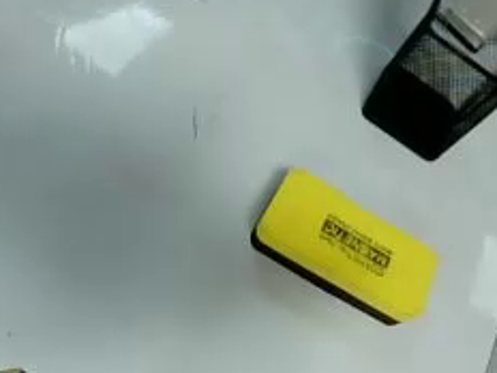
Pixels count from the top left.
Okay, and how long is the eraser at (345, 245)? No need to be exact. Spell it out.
twelve centimetres
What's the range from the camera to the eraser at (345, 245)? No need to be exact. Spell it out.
twenty-seven centimetres
